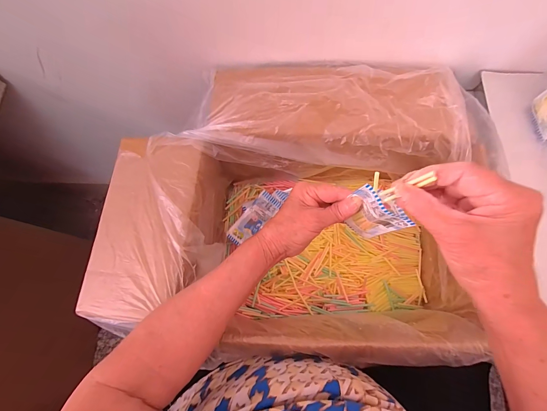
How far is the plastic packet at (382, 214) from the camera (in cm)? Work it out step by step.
Endpoints: (362, 185), (406, 228)
Actual size: about 6.8 cm
Size in pixels = sqrt((406 - 362)^2 + (228 - 185)^2) = 62 px
Focal length: about 270 px
Distance = focal length * actual size / size in pixels = 270 * 6.8 / 62 = 29.6 cm
